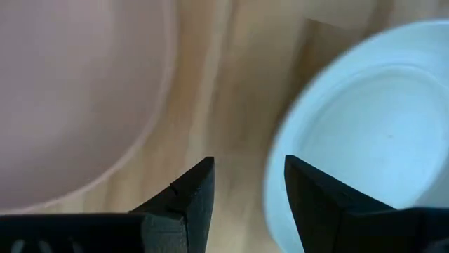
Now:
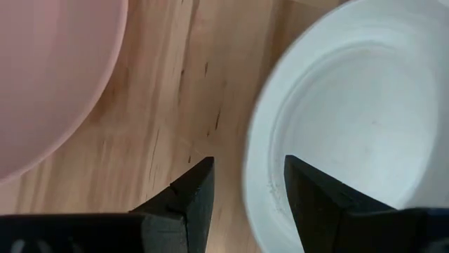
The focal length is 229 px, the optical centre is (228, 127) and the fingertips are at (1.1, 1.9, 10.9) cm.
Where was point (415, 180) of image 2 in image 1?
[425, 186]
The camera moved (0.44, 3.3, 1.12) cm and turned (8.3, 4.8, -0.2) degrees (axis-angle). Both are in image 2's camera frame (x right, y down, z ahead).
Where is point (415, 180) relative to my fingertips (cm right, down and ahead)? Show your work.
In image 1: (425, 186)
Lens distortion: small
Corrected for the turn = (425, 186) rotated by (-8.3, -4.8, 0.2) degrees = (402, 218)
Shift in y = 218 - 180 = 38 px
Pixels from centre = 218 - 127 = 91 px
Depth = (focal length × move down - pixels from centre × move ahead) / shift = (229 × 3.3 - 91 × 1.12) / 38 = (755.7 - 101.92) / 38 = 653.78 / 38 = 17.2 cm
Right of the camera ≈ 14.3 cm
Down from the camera ≈ 4.0 cm
Offset = (right, down, depth) - fingertips = (14.3, 4.0, 17.2) - (1.1, 1.9, 10.9) = (13.2, 2.1, 6.3) cm
Would the fingertips close on that exact spot? no
